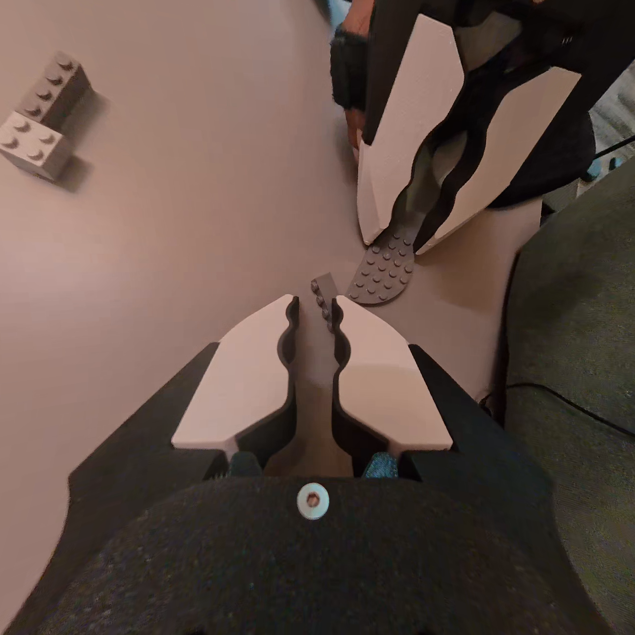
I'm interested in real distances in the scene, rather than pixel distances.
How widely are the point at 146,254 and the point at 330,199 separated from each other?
104 millimetres

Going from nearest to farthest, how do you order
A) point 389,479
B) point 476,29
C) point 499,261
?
point 389,479, point 476,29, point 499,261

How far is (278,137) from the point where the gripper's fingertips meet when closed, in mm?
97

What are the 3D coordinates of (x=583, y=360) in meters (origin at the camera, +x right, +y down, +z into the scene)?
(0.149, 0.024, 0.149)

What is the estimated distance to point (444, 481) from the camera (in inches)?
2.21

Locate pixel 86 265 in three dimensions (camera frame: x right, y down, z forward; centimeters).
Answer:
(-10.1, -2.2, 11.6)

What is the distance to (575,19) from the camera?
0.090m

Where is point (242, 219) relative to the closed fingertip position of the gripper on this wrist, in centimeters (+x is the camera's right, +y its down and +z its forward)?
(-3.9, -4.3, -0.2)

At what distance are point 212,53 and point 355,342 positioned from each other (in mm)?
173

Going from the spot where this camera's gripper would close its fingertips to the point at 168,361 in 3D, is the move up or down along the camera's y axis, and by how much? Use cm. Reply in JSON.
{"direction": "down", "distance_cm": 3.0}

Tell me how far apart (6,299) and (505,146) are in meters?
0.218

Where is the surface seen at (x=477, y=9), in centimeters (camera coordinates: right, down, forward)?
(5.3, -10.3, 8.9)

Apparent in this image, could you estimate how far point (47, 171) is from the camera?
106mm

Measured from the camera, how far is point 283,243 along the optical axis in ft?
0.488

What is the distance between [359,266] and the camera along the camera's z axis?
0.165 meters

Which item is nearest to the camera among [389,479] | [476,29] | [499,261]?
[389,479]

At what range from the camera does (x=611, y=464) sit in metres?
0.124

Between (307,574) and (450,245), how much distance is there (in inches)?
7.98

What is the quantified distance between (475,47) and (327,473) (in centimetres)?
21.1

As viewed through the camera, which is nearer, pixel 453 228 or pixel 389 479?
pixel 389 479

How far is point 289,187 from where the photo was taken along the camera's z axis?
0.502 ft

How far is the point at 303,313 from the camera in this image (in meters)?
0.149

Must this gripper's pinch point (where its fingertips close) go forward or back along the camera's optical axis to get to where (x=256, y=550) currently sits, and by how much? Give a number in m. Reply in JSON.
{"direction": "back", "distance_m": 0.101}

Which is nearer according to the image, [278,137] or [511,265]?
[278,137]

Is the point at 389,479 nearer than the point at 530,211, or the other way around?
the point at 389,479

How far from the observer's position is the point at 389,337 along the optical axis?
0.098 metres

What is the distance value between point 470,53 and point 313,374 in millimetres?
164
